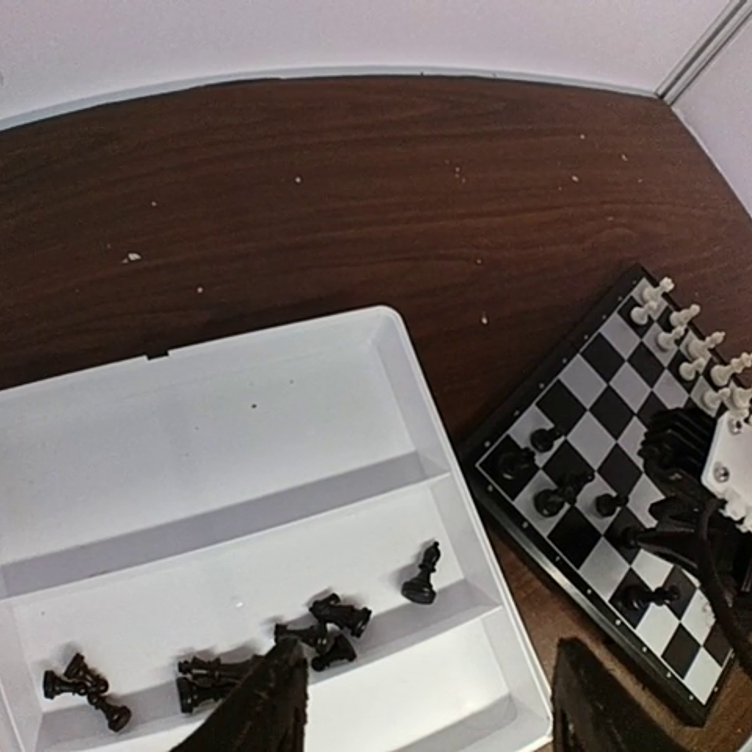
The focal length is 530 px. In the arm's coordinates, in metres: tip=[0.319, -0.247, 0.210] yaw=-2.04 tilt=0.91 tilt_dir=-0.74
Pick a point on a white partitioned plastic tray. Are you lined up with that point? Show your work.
White partitioned plastic tray: pixel (141, 513)
Spot straight below the gripper: (316, 637)
Offset right in the image ≈ -0.100 m
Offset up in the image ≈ 0.057 m
Image right, in the arm's axes = (cos(yaw), sin(yaw)) = (cos(-2.04), sin(-2.04)) = (-0.452, -0.892)
Image up, in the arm's axes = (-sin(yaw), cos(yaw)) = (0.892, -0.452)
Move = offset right × image right + offset up × image up = -0.100 × (-0.452, -0.892) + 0.057 × (0.892, -0.452) = (0.096, 0.063) m
Target = tip + move = (0.319, -0.247) + (0.096, 0.063) = (0.415, -0.184) m
Distance to move = √(0.096² + 0.063²) = 0.115 m
Lined up (within 0.02 m)? 0.115 ≥ 0.02, so no
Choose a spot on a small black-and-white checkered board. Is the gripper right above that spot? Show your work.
Small black-and-white checkered board: pixel (608, 376)
Spot straight below the gripper: (316, 637)
Offset right in the image ≈ 0.201 m
Offset up in the image ≈ 0.183 m
Image right, in the arm's axes = (cos(yaw), sin(yaw)) = (cos(-2.04), sin(-2.04)) = (-0.452, -0.892)
Image up, in the arm's axes = (-sin(yaw), cos(yaw)) = (0.892, -0.452)
Move = offset right × image right + offset up × image up = 0.201 × (-0.452, -0.892) + 0.183 × (0.892, -0.452) = (0.072, -0.262) m
Target = tip + move = (0.319, -0.247) + (0.072, -0.262) = (0.391, -0.509) m
Distance to move = √(0.072² + (-0.262)²) = 0.272 m
Lined up (within 0.02 m)? 0.272 ≥ 0.02, so no
